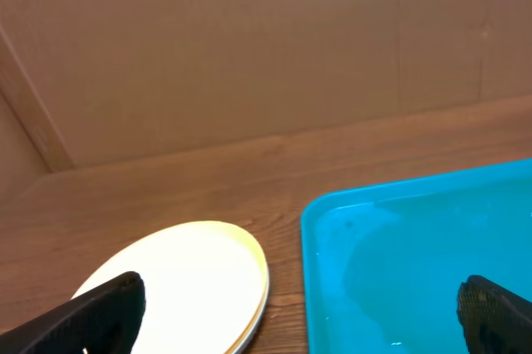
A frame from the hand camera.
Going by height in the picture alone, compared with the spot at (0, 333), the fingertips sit higher.
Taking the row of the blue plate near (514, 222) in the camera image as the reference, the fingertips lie below it.
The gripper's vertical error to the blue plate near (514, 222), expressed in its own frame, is 4.4 in down.
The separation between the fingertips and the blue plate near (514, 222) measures 12.2 in.
